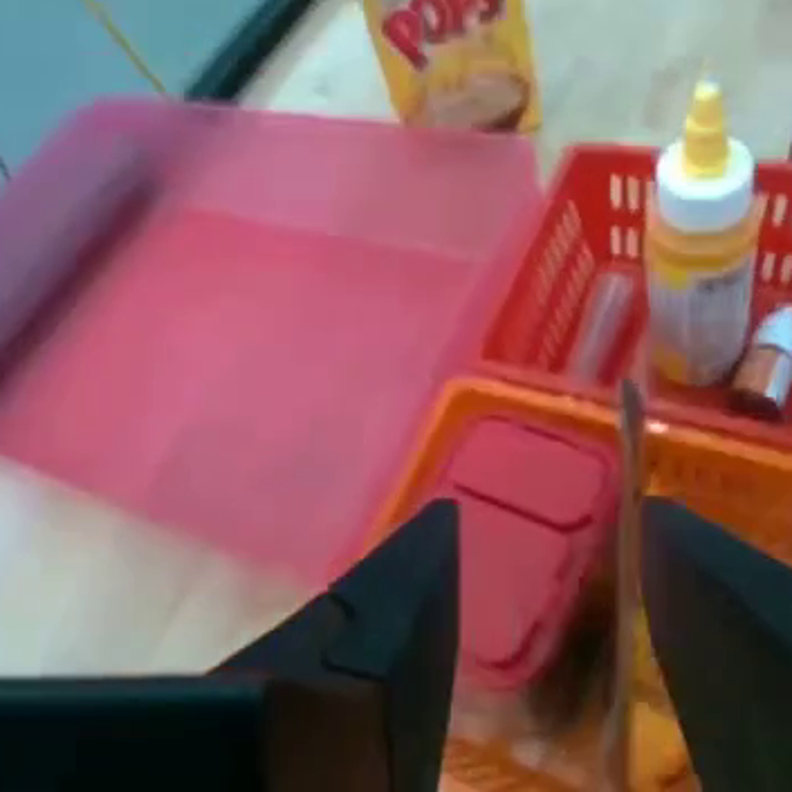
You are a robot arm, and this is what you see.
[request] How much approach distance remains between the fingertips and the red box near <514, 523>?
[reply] 58 millimetres
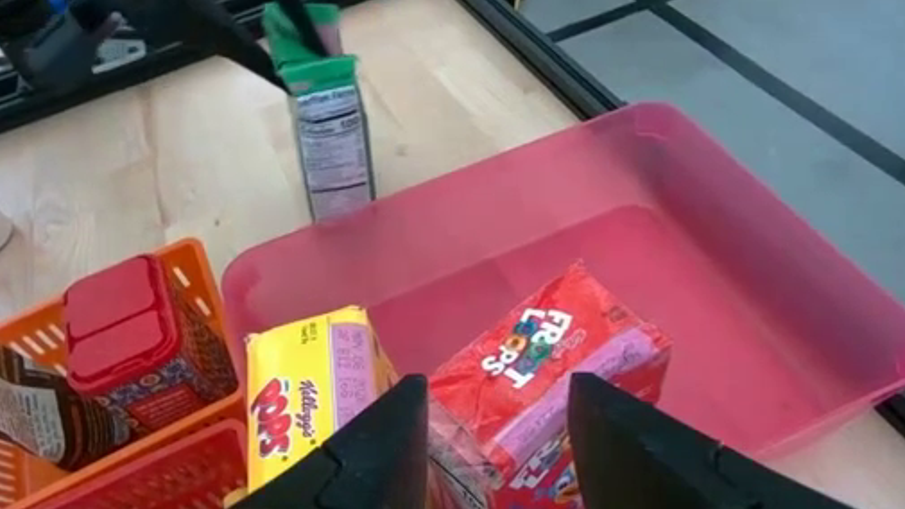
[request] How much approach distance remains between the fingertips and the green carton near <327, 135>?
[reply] 234 millimetres
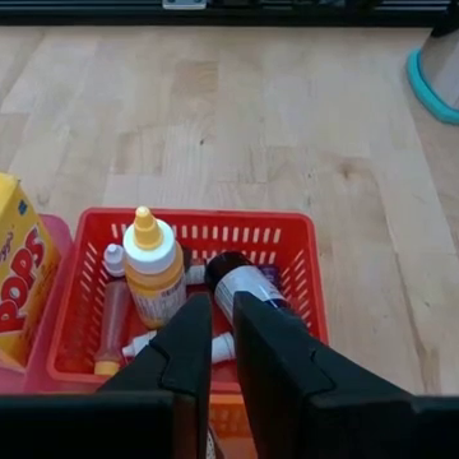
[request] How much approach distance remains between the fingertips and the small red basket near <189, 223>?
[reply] 166 millimetres
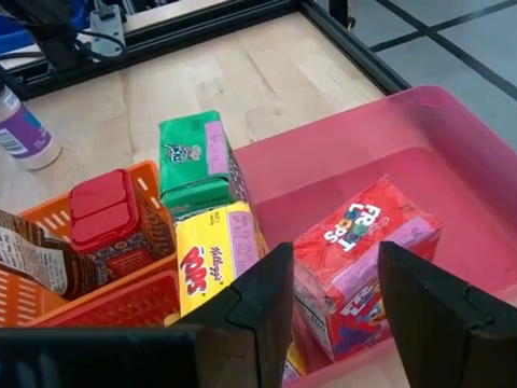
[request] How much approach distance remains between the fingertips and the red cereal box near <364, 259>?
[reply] 38 millimetres
